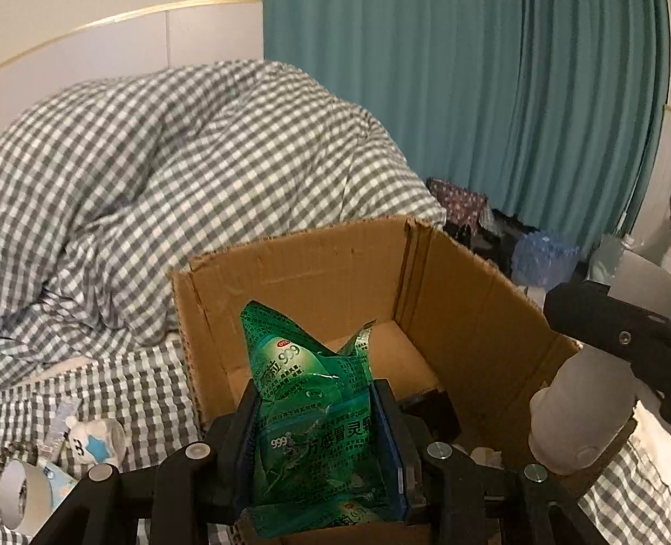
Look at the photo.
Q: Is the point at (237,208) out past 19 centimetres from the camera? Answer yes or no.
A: yes
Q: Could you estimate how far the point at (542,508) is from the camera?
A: 4.8 centimetres
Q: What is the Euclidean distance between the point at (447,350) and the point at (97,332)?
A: 42.6 centimetres
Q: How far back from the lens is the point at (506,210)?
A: 204.7 centimetres
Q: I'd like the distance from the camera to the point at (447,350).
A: 31.2 centimetres
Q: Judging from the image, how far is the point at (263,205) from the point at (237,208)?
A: 2.9 centimetres
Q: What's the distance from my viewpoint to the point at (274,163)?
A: 36.6 centimetres
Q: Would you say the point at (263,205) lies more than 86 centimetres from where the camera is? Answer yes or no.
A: no
